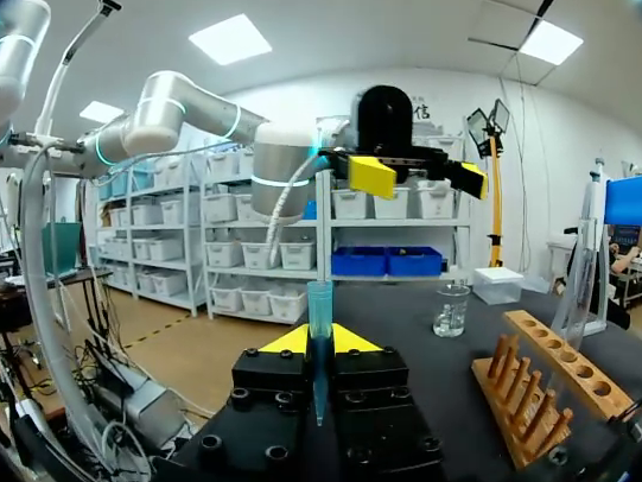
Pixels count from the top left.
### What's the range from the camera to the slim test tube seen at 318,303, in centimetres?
11 cm

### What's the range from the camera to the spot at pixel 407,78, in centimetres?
215 cm

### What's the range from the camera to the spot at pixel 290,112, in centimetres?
247 cm

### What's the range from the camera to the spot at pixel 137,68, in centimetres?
164 cm

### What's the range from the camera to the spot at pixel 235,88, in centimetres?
259 cm

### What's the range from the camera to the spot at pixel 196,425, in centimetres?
85 cm

